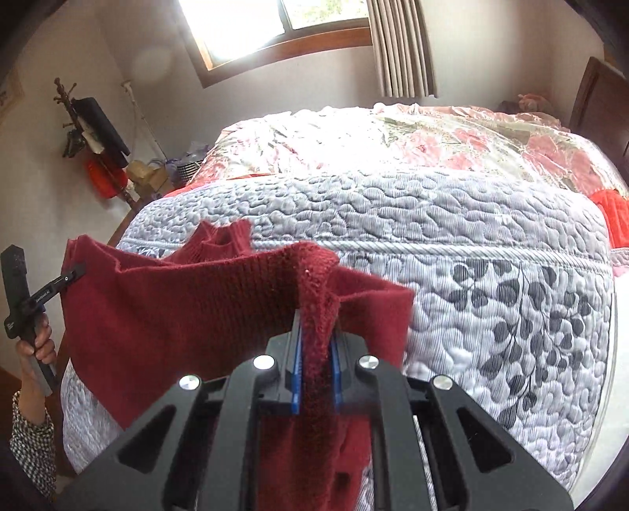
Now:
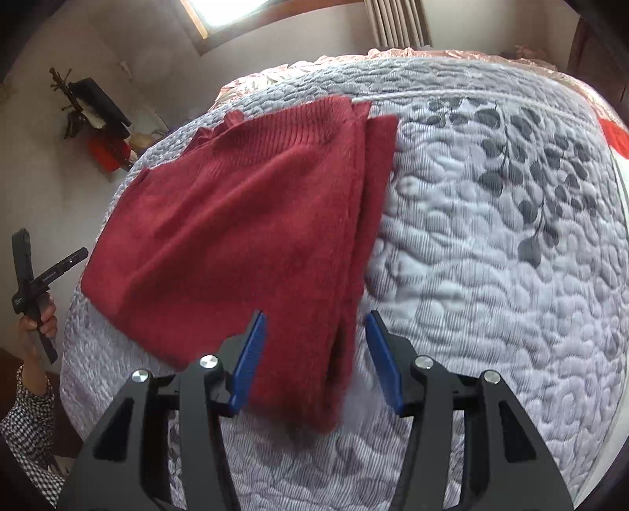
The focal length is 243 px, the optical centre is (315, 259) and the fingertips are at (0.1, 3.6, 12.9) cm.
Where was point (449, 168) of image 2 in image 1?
[459, 360]
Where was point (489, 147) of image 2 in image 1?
[500, 330]
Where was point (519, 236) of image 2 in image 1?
[502, 405]
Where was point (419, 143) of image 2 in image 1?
[436, 326]
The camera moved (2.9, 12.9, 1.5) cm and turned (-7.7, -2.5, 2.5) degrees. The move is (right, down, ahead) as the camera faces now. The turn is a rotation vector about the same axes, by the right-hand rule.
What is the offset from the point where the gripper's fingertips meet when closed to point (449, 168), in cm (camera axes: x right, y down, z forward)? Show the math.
Same point in image 1: (459, 360)
Lens distortion: too large to triangulate
Depth by eye ≈ 15.9 cm
Right of the camera ≈ 10.5 cm
Down from the camera ≈ -7.1 cm
From the fingertips = (right, down, depth) - fingertips = (10.5, -7.1, 15.9) - (0.1, 3.6, 12.9) = (10.4, -10.7, 3.0) cm
If I closed now, would that point be between the fingertips? no
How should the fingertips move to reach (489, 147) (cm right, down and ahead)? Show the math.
Same point in image 1: (500, 330)
Lens distortion: too large to triangulate
Depth by eye ≈ 14.9 cm
Right of the camera ≈ 14.7 cm
Down from the camera ≈ -9.5 cm
From the fingertips = (right, down, depth) - fingertips = (14.7, -9.5, 14.9) - (0.1, 3.6, 12.9) = (14.6, -13.1, 2.0) cm
If I closed now, would that point be between the fingertips? no
